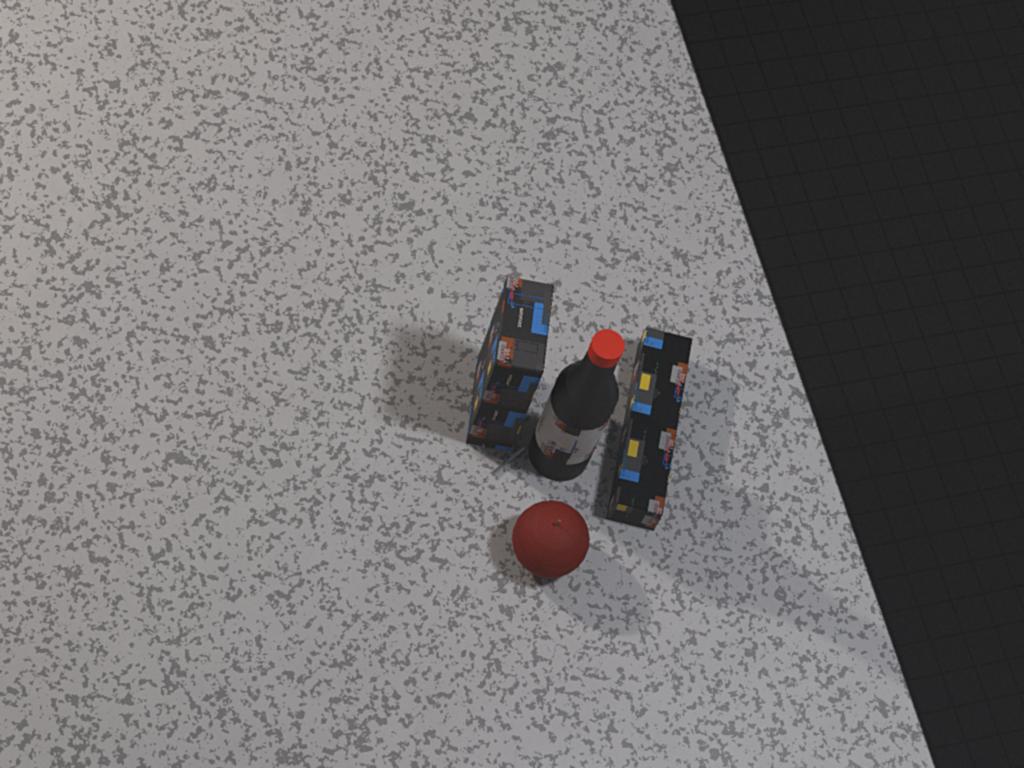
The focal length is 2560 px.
1. At what distance from the camera does the spot at pixel (551, 70) appear (cm)? Answer in JSON.
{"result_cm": 266}
2. farther from camera: the spot at pixel (842, 229) than the spot at pixel (530, 568)? Answer in JSON.
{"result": true}
3. From this vantage point, how far off is the box near (510, 363) (cm)? Answer in JSON.
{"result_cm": 230}
4. In this picture, how far from the camera is the bottle near (577, 410) (cm)? Answer in JSON.
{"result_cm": 232}
5. Is the spot at pixel (547, 552) less than 100 cm from the camera? Answer in JSON.
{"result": false}
